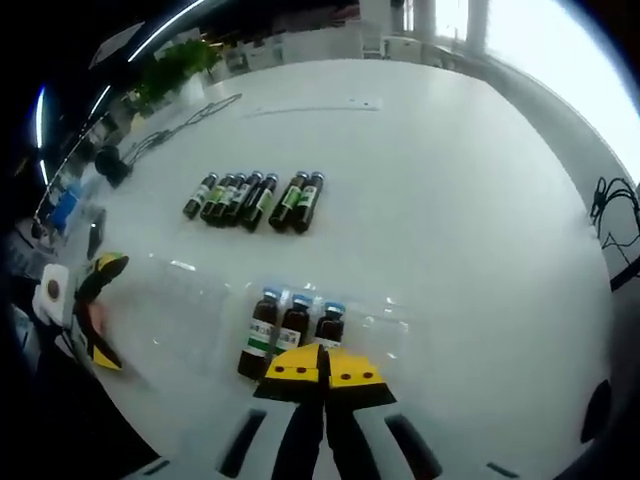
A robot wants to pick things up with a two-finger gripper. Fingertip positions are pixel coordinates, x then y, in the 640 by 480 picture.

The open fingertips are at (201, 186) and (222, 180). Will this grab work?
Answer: Yes

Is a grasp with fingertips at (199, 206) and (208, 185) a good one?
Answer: No

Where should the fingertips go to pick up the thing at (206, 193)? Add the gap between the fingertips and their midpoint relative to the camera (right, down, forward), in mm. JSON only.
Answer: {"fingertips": [[186, 223], [221, 172]], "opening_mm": 89, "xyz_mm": [-166, -66, 233]}

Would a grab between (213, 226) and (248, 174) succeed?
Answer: Yes

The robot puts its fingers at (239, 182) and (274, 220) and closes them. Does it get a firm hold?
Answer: No

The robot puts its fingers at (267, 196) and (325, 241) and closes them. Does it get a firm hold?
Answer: No

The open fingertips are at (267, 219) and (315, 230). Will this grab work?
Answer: Yes

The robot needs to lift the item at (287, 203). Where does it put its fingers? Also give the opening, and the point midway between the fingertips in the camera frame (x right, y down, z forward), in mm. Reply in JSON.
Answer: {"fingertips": [[277, 198], [330, 204]], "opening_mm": 57, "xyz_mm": [-29, -45, 205]}

